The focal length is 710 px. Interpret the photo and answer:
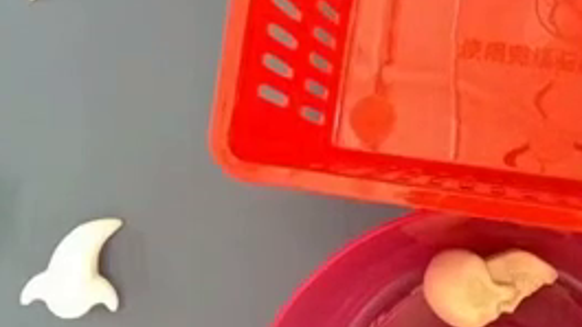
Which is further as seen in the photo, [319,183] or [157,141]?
[157,141]

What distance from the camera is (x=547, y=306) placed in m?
0.19

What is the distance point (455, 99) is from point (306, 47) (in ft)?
0.15

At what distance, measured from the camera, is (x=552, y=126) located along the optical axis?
19.2cm

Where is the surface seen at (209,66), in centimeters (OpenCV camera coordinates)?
(-2.3, -2.8, 21.9)

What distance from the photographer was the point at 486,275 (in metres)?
0.17

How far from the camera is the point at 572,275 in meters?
0.18

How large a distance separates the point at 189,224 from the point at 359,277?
0.06 metres

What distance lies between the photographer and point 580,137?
0.19 meters

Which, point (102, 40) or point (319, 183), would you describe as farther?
point (102, 40)

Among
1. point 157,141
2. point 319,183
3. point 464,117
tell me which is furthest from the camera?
point 157,141

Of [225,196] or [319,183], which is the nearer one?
[319,183]

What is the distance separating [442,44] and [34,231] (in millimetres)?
136

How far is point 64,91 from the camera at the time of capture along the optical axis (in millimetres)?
229

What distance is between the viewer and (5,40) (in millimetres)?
235

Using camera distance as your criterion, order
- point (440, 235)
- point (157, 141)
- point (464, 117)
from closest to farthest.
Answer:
1. point (440, 235)
2. point (464, 117)
3. point (157, 141)

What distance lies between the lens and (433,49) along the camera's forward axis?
0.663ft

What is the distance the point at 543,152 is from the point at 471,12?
0.145 feet

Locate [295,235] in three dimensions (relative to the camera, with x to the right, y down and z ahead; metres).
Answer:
(0.002, 0.021, 0.208)

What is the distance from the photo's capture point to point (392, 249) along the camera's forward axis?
0.17 meters

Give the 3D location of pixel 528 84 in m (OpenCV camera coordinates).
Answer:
(0.066, -0.022, 0.195)

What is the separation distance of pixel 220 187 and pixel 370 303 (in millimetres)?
57

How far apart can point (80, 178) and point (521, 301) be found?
0.14 m
